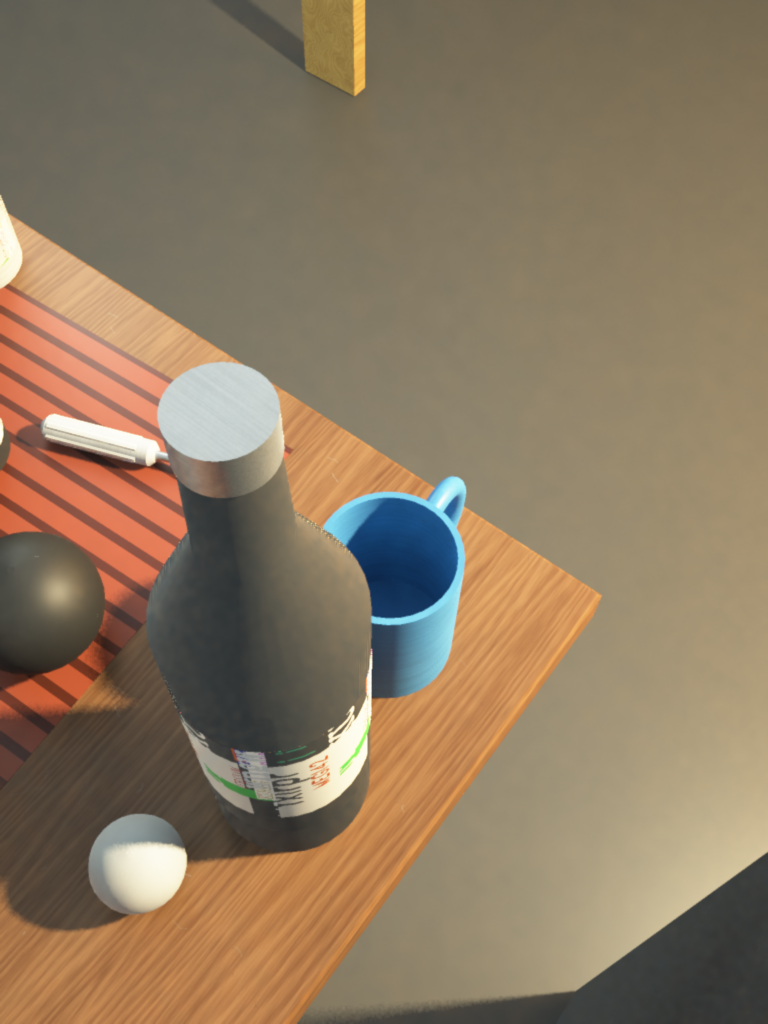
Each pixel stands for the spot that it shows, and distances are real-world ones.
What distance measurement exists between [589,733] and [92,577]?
1.11m

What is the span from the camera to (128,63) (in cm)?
222.1

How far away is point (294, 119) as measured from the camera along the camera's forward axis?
2.14 metres

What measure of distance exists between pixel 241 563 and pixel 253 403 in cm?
5.5

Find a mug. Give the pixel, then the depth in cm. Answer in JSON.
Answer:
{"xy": [407, 579], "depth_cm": 56.8}

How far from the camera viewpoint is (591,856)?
142.5cm

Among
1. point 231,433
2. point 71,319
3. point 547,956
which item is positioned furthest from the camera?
point 547,956

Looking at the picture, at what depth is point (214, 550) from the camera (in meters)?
0.30

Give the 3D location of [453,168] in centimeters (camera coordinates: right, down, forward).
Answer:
(13.4, -66.3, 207.8)

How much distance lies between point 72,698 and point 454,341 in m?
1.40

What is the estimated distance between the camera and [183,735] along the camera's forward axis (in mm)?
533

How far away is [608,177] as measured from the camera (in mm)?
2071

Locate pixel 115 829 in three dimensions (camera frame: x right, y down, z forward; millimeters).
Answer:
(-118, 139, 472)

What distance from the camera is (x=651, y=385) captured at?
182.0 centimetres

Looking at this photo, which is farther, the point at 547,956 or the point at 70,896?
the point at 547,956

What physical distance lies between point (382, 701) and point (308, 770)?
0.467ft

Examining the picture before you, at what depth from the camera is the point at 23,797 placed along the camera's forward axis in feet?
1.70

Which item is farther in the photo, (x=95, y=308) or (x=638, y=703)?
(x=638, y=703)
